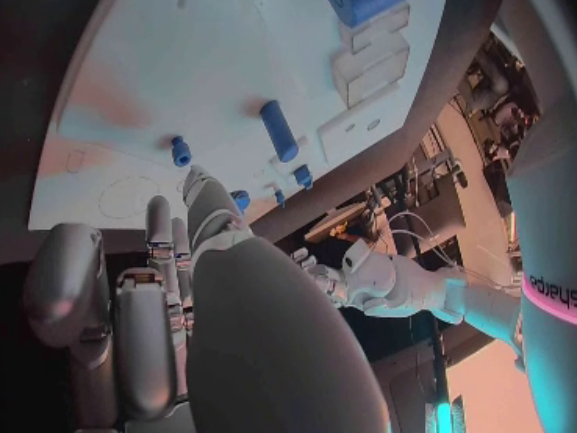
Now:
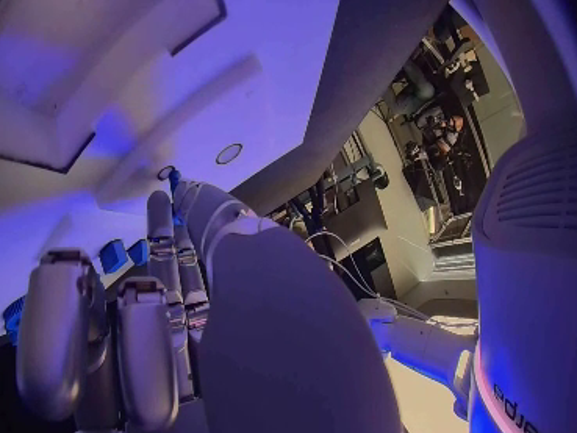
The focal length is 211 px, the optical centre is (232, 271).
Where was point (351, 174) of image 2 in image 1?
[430, 168]
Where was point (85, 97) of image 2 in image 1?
[368, 89]
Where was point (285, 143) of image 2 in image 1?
[394, 125]
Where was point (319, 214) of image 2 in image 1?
[404, 200]
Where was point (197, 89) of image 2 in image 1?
[377, 93]
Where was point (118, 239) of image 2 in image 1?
[307, 165]
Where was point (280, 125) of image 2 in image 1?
[395, 114]
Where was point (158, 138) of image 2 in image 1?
[358, 109]
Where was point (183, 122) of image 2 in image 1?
[368, 105]
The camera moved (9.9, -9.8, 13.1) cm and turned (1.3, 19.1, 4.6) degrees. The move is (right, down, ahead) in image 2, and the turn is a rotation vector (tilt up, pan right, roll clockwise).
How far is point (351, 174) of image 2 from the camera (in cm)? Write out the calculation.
Match in image 1: (430, 168)
Lens distortion: too large to triangulate
Estimated depth ~ 132.1 cm
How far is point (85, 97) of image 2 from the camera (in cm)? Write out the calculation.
Match in image 1: (368, 89)
Lens distortion: too large to triangulate
Estimated depth ~ 4.2 cm
